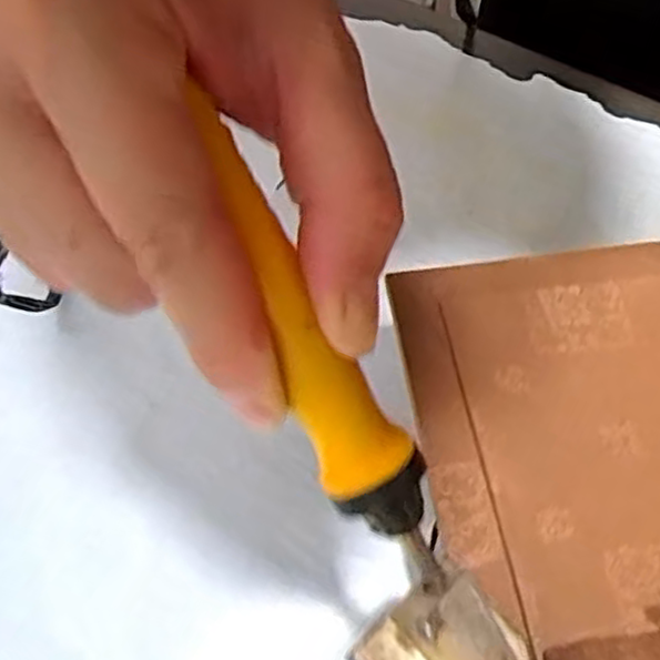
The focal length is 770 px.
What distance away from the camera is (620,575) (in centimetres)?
20.2

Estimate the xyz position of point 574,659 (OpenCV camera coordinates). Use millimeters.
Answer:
(56, 76, 181)

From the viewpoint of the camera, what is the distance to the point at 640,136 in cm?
35.9

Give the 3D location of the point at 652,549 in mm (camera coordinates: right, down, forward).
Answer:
(85, 58, 206)

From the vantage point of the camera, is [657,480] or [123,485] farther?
[123,485]

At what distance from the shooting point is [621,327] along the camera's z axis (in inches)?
9.72

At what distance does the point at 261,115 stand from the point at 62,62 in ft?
0.143

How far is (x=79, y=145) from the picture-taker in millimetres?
126

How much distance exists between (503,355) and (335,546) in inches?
3.27

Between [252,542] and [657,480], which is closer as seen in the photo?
[657,480]

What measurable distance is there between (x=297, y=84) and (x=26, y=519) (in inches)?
7.62

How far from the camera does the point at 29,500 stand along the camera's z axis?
0.886 ft

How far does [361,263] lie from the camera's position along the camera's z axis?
0.472 ft

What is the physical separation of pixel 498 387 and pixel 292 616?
9.7 centimetres

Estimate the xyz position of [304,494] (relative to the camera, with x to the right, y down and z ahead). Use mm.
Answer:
(-9, 56, 263)

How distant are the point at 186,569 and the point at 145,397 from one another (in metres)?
0.070

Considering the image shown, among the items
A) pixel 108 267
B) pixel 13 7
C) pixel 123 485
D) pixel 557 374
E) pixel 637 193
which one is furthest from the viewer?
pixel 637 193

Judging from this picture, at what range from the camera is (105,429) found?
28.6 cm

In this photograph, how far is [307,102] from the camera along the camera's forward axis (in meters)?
0.144

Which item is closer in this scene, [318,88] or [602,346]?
[318,88]

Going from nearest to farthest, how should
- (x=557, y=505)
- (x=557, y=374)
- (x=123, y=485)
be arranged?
(x=557, y=505) < (x=557, y=374) < (x=123, y=485)

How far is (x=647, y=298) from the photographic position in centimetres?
25.3

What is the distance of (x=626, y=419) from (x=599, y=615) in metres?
0.059
